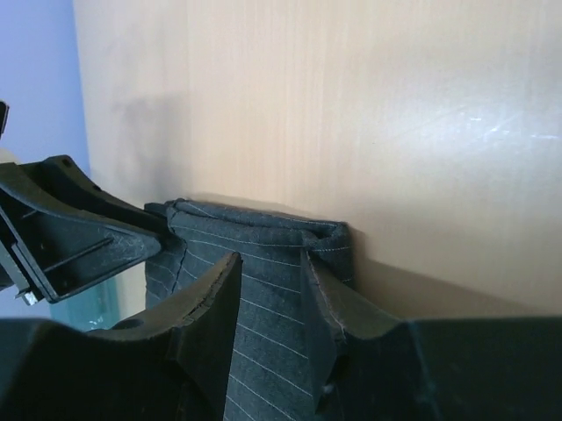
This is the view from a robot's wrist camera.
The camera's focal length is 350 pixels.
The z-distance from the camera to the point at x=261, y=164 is 18.6 centimeters.
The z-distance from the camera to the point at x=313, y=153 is 15.3 centimeters.
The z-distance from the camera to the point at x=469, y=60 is 9.9 centimeters.
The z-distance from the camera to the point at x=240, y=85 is 19.5 centimeters.
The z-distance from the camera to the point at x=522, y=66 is 8.9 centimeters.
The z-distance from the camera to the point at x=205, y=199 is 24.2 centimeters.
